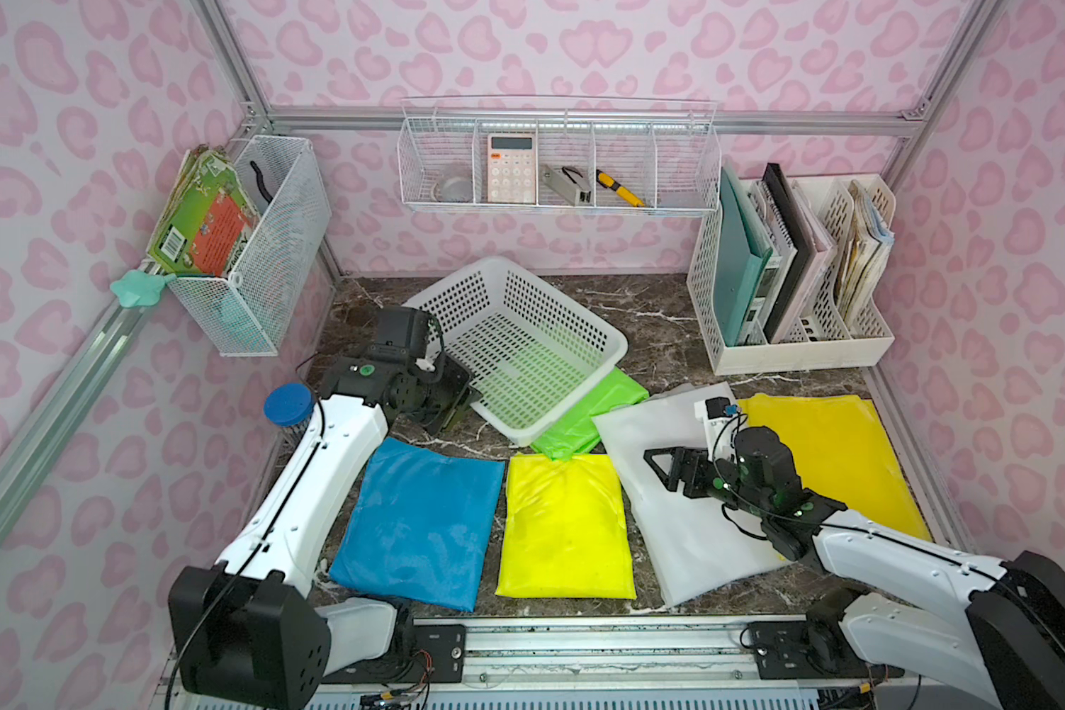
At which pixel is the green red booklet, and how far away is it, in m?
(210, 212), 0.744 m
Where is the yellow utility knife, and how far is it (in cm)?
(602, 178), 100.6 cm
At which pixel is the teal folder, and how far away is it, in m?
(742, 256), 0.834 m
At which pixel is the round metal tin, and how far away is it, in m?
(448, 188), 0.954 m
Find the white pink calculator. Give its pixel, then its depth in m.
(511, 163), 0.966 m
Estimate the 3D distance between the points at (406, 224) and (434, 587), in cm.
73.1
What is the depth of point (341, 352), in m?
1.098
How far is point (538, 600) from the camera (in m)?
0.794
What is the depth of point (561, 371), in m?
0.946
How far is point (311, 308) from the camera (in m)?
1.188
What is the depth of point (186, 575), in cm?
40.2
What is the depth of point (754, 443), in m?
0.680
